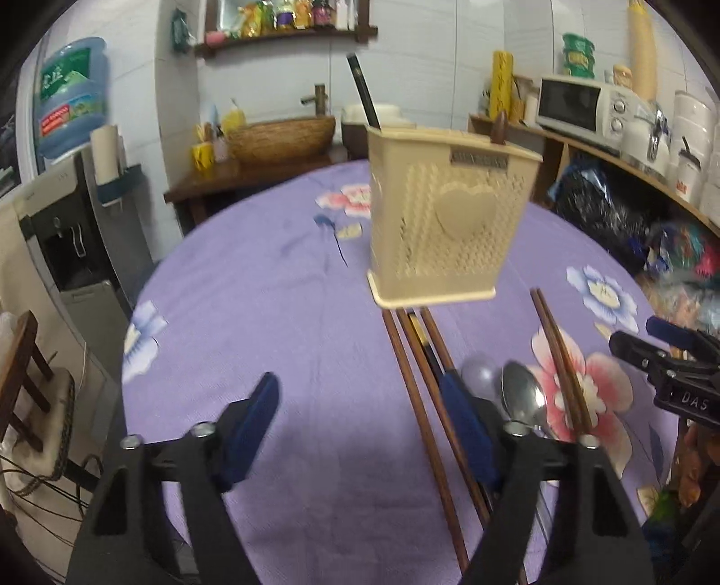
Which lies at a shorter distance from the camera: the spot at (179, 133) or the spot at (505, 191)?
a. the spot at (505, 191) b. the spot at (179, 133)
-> a. the spot at (505, 191)
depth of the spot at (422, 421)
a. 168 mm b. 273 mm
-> a. 168 mm
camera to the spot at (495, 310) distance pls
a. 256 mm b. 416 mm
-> a. 256 mm
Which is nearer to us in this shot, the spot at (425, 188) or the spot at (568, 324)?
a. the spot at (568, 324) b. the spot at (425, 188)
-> b. the spot at (425, 188)
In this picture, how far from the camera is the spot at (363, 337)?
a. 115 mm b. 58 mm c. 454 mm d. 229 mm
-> d. 229 mm
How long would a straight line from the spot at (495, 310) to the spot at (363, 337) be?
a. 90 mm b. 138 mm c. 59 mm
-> b. 138 mm
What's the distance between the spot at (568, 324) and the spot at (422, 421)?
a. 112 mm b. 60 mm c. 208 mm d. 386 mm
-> c. 208 mm
